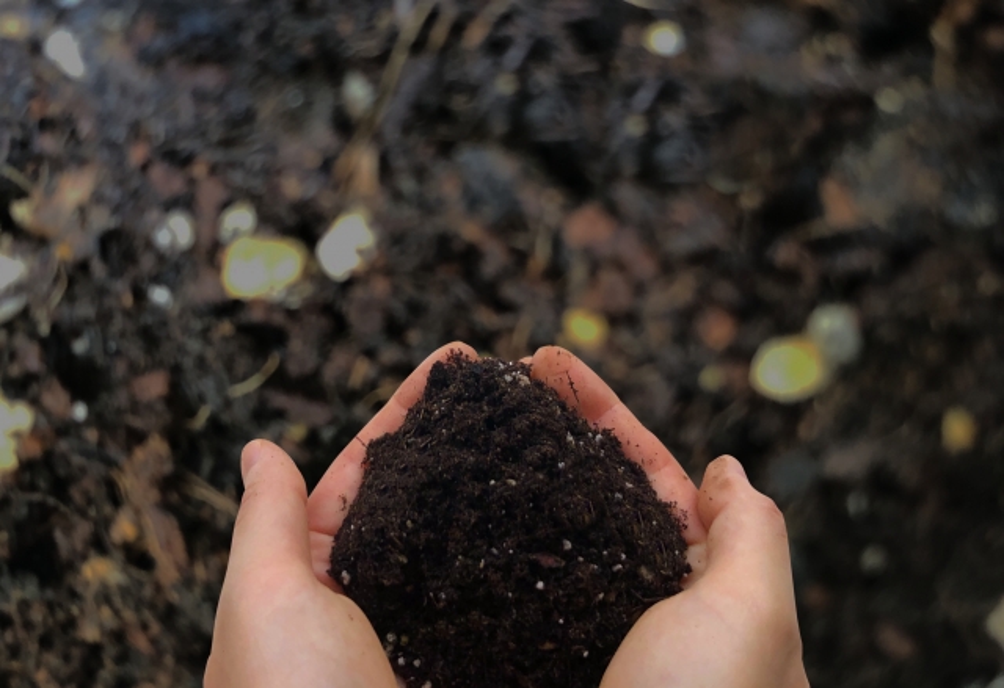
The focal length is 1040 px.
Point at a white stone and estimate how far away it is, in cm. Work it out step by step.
Pixel: (345, 246)
Opposite edges: (328, 276), (364, 213)
Size in the image = √((364 - 328)² + (276 - 213)²) = 73 px
Actual size ≈ 3.3 cm
Distance from the camera = focal length × actual size / size in the image = 1040 × 3.3 / 73 = 47.0 cm
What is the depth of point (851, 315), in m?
0.447
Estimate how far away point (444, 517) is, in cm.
36.2
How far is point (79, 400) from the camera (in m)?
0.476
